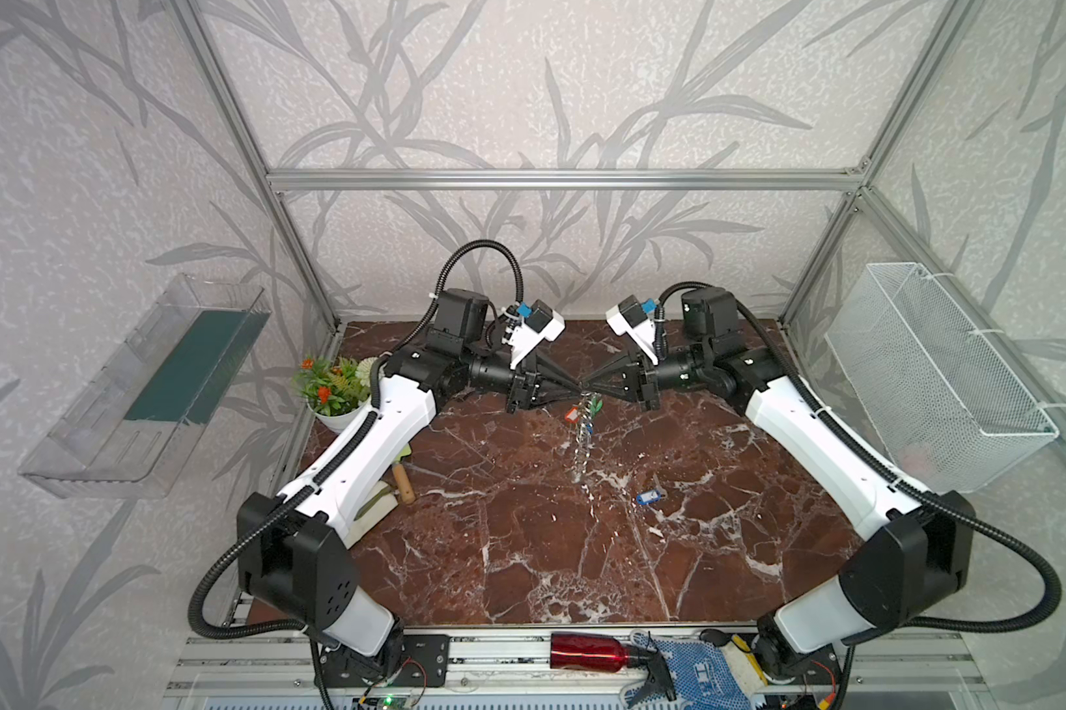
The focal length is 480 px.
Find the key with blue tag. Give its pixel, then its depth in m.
(653, 496), 0.927 m
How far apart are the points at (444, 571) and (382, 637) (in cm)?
21.0
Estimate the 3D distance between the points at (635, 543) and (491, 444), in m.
0.344
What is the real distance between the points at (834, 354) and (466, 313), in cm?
71.8
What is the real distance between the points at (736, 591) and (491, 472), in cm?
49.0
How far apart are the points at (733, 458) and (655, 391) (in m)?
0.461
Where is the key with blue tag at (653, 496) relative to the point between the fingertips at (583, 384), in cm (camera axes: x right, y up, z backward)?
15.6, -22.8, -23.4
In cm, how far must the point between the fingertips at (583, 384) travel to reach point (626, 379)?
6.3
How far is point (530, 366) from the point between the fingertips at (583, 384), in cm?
9.3
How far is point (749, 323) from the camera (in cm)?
62.9
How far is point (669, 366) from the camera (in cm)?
64.8
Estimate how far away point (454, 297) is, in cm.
61.3
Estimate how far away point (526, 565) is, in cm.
84.9
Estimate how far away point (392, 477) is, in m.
0.944
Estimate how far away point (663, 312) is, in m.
0.635
